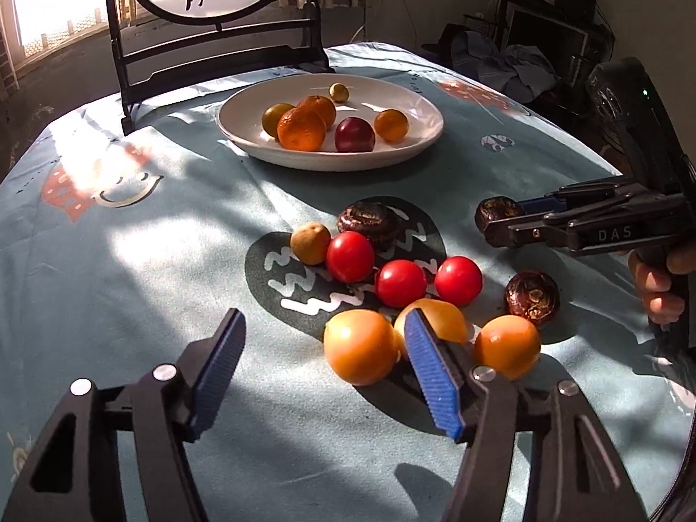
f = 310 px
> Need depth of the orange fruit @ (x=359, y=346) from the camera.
13.1 centimeters
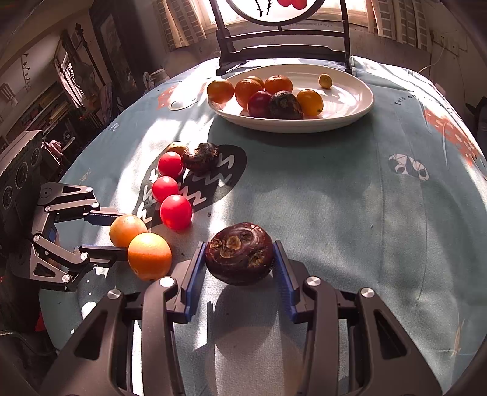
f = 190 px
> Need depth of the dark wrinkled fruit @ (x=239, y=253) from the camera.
10.2 centimeters
